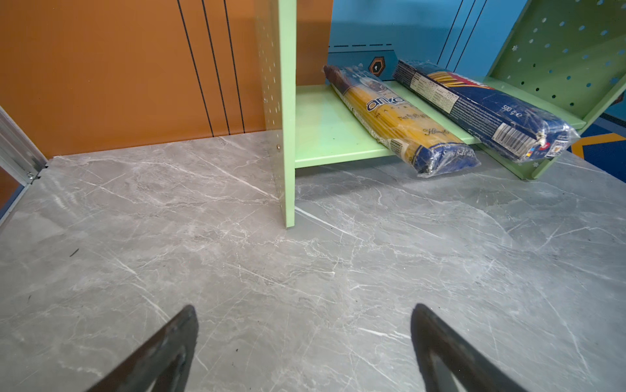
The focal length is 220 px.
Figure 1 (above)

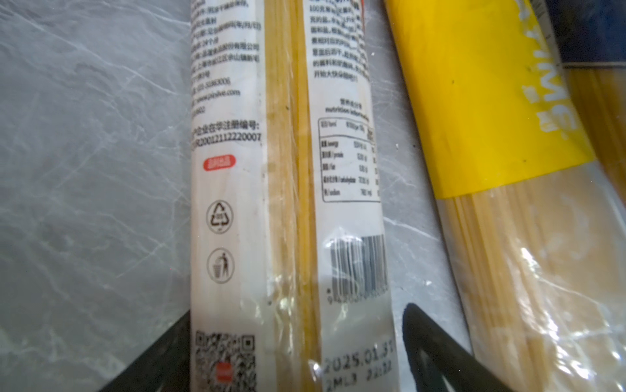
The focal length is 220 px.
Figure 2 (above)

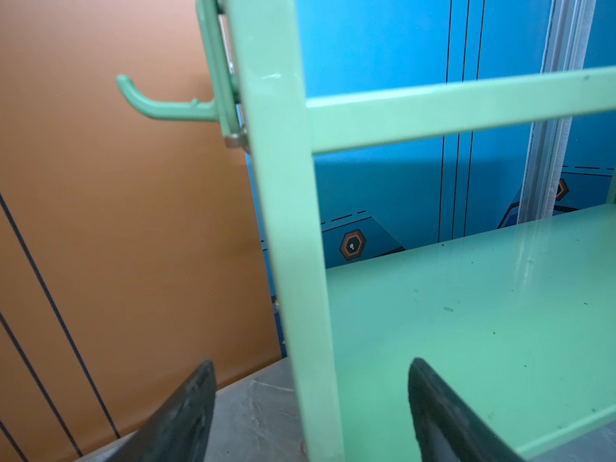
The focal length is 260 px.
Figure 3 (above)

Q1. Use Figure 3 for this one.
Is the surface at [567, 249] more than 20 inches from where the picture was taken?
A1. no

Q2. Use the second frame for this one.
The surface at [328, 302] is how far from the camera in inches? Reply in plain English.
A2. I'd say 2.9 inches.

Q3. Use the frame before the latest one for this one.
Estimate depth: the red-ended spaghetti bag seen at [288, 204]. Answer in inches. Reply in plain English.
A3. I'd estimate 3.1 inches.

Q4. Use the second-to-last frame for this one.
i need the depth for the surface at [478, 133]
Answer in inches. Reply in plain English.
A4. 3.8 inches from the camera.

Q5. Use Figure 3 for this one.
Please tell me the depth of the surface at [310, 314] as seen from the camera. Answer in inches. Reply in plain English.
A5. It's roughly 2.7 inches from the lens.

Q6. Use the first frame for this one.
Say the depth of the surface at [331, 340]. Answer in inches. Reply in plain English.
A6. It's about 9.6 inches away.

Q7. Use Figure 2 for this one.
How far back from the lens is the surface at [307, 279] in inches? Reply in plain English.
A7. About 2.9 inches.

